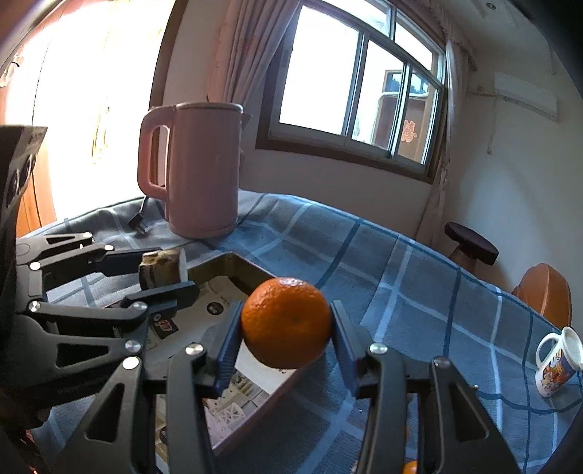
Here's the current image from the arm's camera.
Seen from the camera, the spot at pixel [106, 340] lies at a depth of seven centimetres.
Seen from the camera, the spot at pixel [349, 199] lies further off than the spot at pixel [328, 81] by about forty-three centimetres.
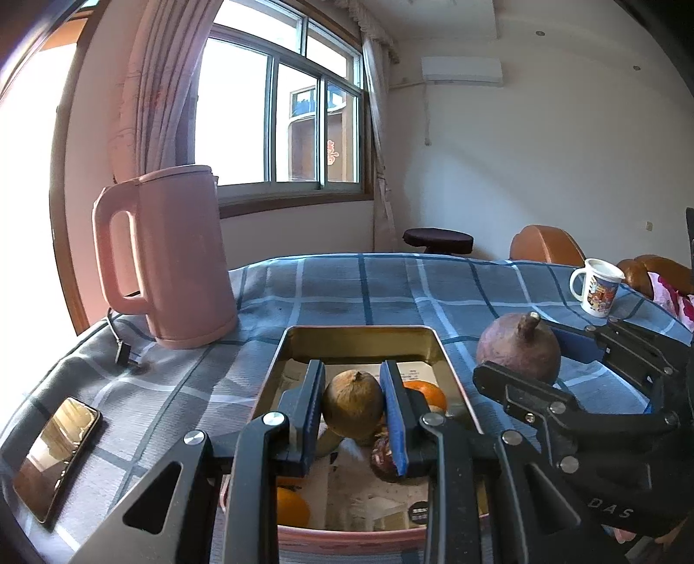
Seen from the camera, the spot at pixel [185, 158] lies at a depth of eighty-one centimetres.
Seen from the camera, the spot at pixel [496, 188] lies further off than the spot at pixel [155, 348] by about one hundred seventy-seven centimetres.
